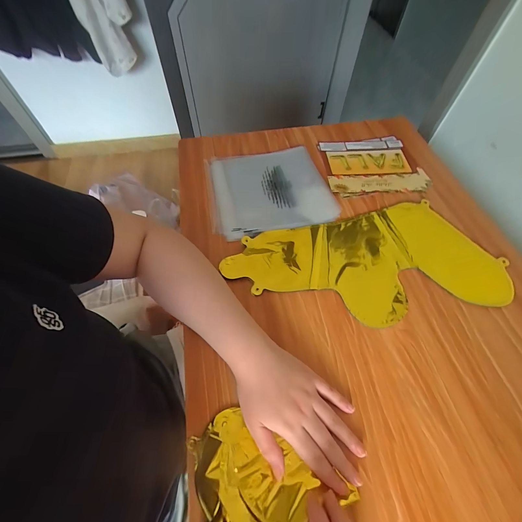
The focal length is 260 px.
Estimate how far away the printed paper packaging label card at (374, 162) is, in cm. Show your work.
Edge pixels: (328, 182), (427, 175)
Actual size: about 20.9 cm
Apparent size = sqrt((427 - 328)^2 + (182 - 175)^2) = 99 px
Distance = focal length * actual size / apparent size = 260 * 20.9 / 99 = 54.9 cm
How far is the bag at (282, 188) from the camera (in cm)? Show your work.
Edge pixels: (216, 220), (337, 202)
Actual size: about 23.6 cm
Apparent size = sqrt((337 - 216)^2 + (220 - 202)^2) = 122 px
Distance = focal length * actual size / apparent size = 260 * 23.6 / 122 = 50.3 cm
